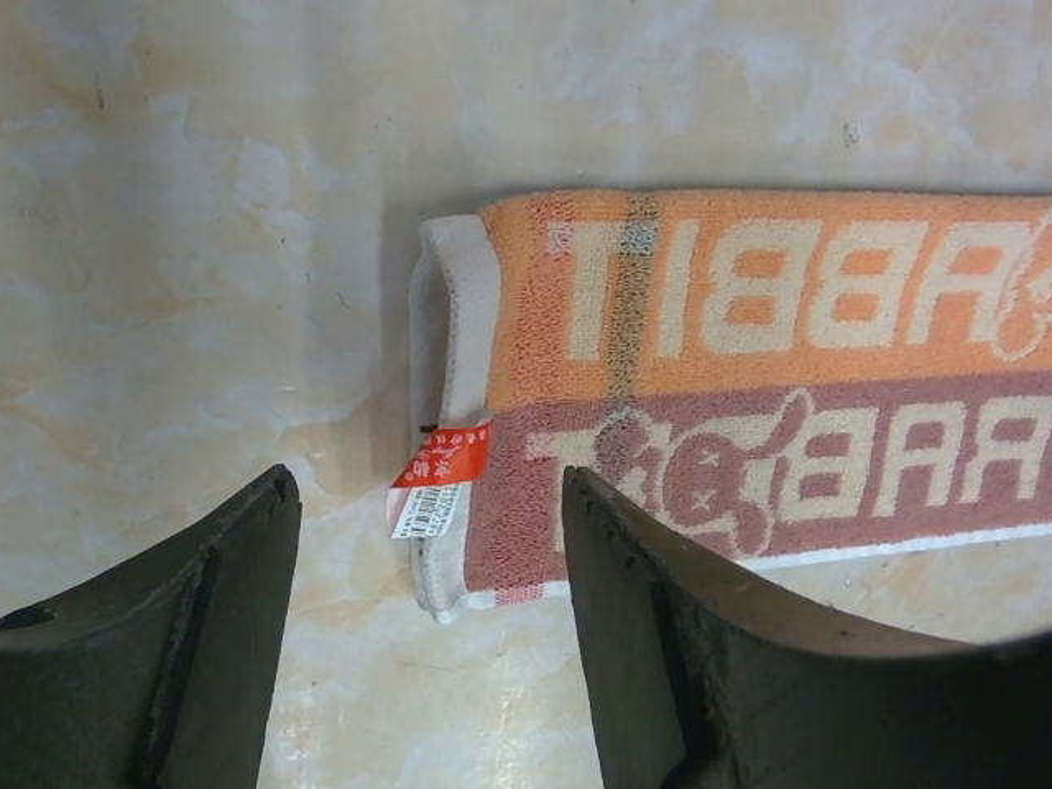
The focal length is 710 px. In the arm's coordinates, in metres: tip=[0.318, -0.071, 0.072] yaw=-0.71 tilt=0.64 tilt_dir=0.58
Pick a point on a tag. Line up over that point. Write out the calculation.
Tag: pixel (439, 477)
Where the gripper would land: (389, 412)
Gap right in the image ≈ 0.010 m
Gap up in the image ≈ -0.012 m
Image right, in the arm's axes = (cos(yaw), sin(yaw)) = (cos(-0.71), sin(-0.71)) = (0.758, -0.652)
Image up, in the arm's axes = (-sin(yaw), cos(yaw)) = (0.652, 0.758)
Move = gap right · image right + gap up · image up = 0.010 · (0.758, -0.652) + (-0.012) · (0.652, 0.758) = (0.000, -0.016) m
New position = tip + move = (0.318, -0.071) + (0.000, -0.016) = (0.318, -0.087) m
Length of the move = √(0.000² + (-0.016)²) = 0.016 m
Lined up before moving (within 0.02 m)? 0.016 < 0.02, so yes
